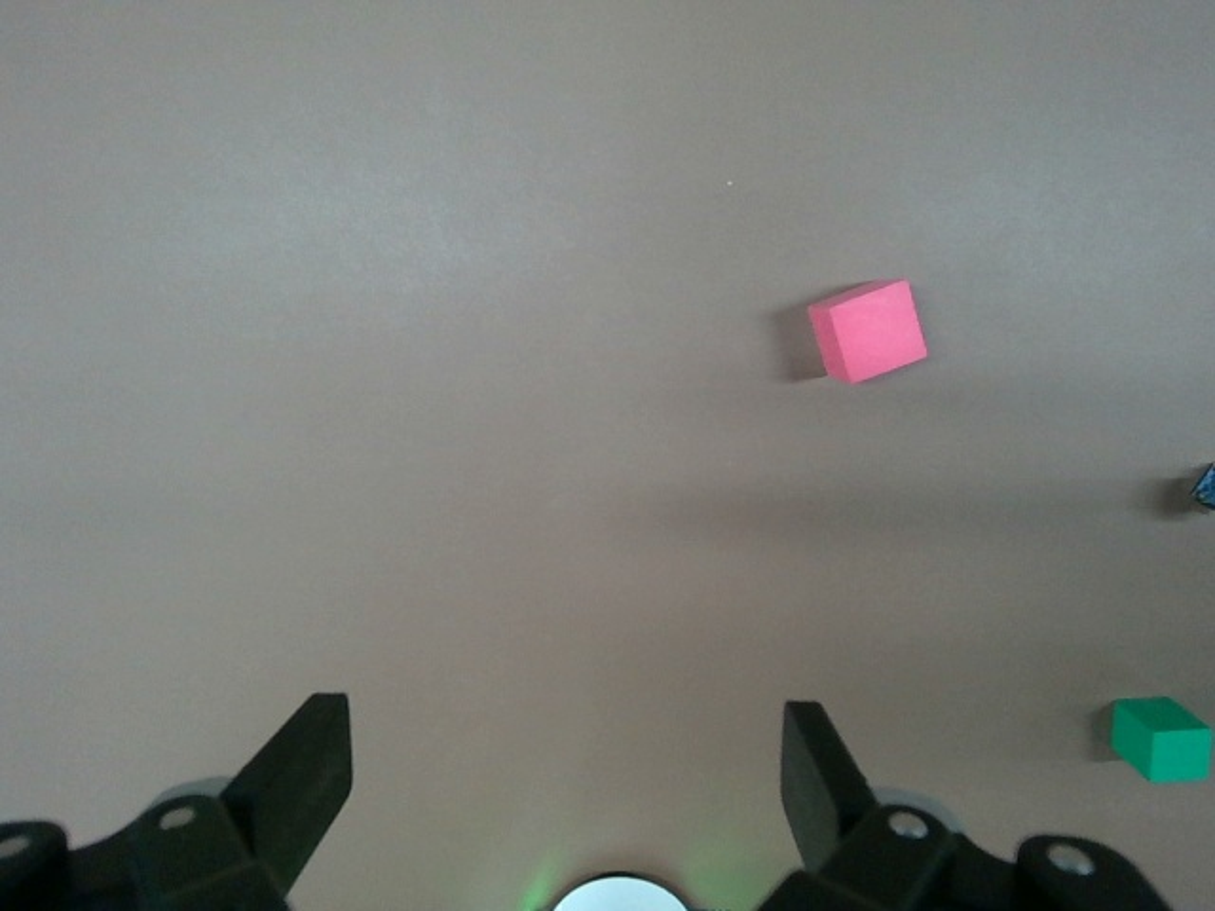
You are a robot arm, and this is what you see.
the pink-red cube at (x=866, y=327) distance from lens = 20.9 in.
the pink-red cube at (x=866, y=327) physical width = 2.9 in.
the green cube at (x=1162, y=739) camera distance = 24.3 in.
